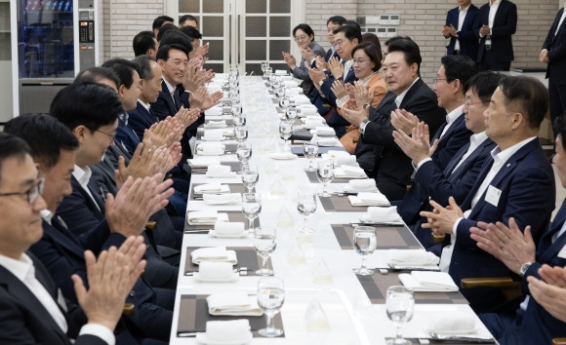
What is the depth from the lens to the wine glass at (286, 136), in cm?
566.0
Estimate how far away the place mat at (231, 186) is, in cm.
454.7
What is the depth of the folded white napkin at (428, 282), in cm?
305.9
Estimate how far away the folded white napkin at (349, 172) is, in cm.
488.7
